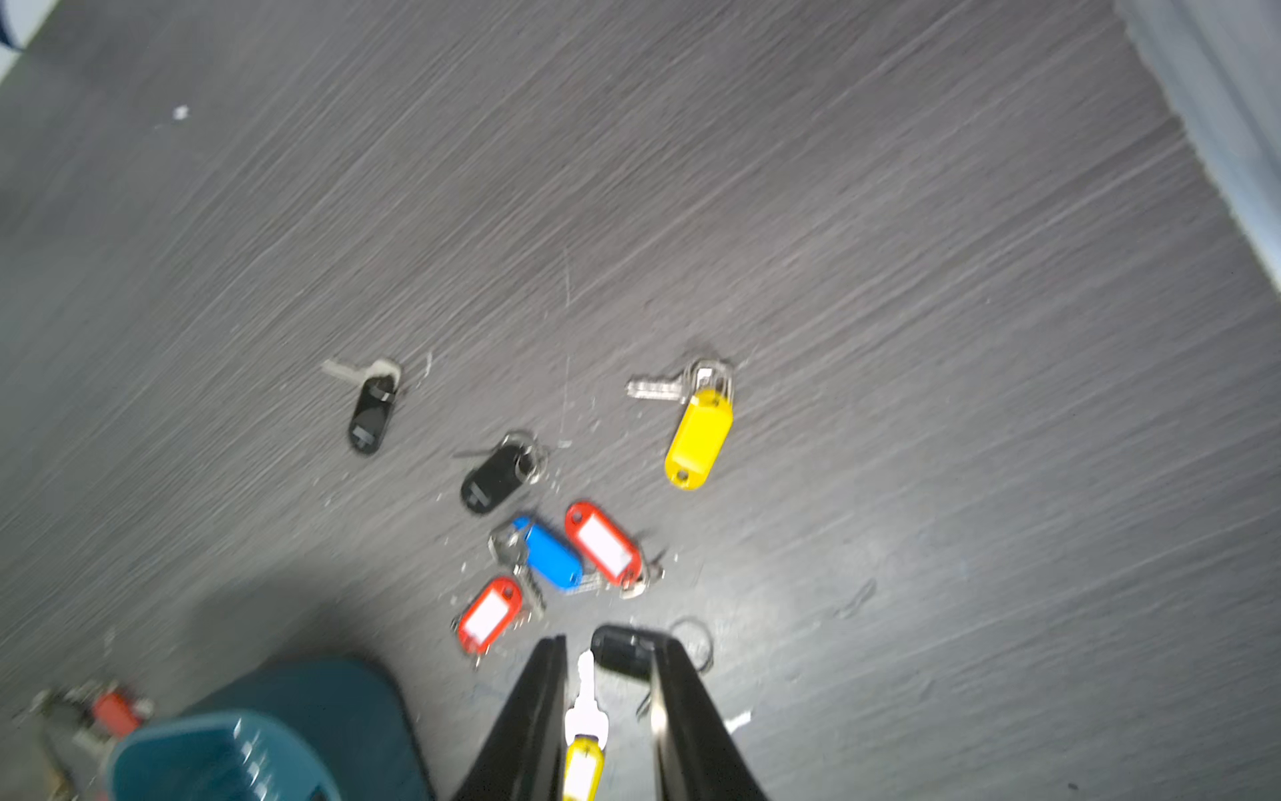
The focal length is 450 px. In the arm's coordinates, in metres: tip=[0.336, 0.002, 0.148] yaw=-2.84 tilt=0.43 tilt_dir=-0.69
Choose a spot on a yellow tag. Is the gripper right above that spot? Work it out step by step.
Yellow tag: at (709, 412)
Going straight down, the gripper lands at: (691, 480)
Gap right in the image ≈ 0.008 m
Gap up in the image ≈ 0.034 m
Image right, in the arm's axes = (cos(yaw), sin(yaw)) = (cos(-2.84), sin(-2.84)) = (-0.955, -0.297)
Image up, in the arm's axes = (-sin(yaw), cos(yaw)) = (0.297, -0.955)
Move = gap right × image right + gap up × image up = 0.008 × (-0.955, -0.297) + 0.034 × (0.297, -0.955) = (0.002, -0.035) m
Goal = tip + move = (0.336, 0.002) + (0.002, -0.035) = (0.338, -0.033) m
Length of the move = √(0.002² + (-0.035)²) = 0.035 m
Lined up (within 0.02 m)? 0.035 ≥ 0.02, so no
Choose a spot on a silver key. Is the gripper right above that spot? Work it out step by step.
Silver key: at (509, 546)
Going straight down, the gripper lands at: (691, 480)
Gap right in the image ≈ -0.101 m
Gap up in the image ≈ -0.041 m
Image right, in the arm's axes = (cos(yaw), sin(yaw)) = (cos(-2.84), sin(-2.84)) = (-0.955, -0.297)
Image up, in the arm's axes = (-sin(yaw), cos(yaw)) = (0.297, -0.955)
Move = gap right × image right + gap up × image up = -0.101 × (-0.955, -0.297) + (-0.041) × (0.297, -0.955) = (0.084, 0.069) m
Goal = tip + move = (0.336, 0.002) + (0.084, 0.069) = (0.420, 0.071) m
Length of the move = √(0.084² + 0.069²) = 0.109 m
Lined up (within 0.02 m)? 0.109 ≥ 0.02, so no
